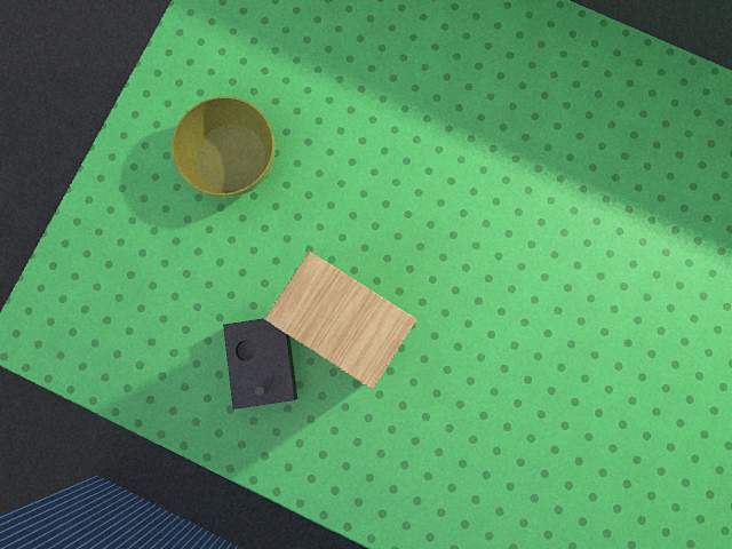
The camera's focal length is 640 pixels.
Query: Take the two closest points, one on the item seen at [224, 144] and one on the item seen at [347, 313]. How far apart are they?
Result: ~0.141 metres
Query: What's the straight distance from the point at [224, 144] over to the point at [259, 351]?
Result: ~0.265 metres
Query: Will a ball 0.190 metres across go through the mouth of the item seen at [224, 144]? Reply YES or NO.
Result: NO
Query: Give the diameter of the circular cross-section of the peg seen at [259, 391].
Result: ~0.010 metres
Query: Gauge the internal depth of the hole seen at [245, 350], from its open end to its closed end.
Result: ~0.014 metres
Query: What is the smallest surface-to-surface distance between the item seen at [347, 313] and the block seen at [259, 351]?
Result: ~0.009 metres
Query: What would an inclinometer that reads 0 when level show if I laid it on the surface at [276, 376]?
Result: ~0°
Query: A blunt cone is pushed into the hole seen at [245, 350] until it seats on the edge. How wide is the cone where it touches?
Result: ~0.024 metres
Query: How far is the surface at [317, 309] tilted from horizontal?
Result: ~0°
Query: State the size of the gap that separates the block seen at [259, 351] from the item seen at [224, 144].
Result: ~0.148 metres
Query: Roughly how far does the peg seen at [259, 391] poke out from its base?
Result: ~0.036 metres
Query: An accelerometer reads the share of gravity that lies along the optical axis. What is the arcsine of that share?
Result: ~82°
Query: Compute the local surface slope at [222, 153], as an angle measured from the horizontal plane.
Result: ~0°
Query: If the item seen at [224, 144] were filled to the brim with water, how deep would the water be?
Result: ~0.045 metres
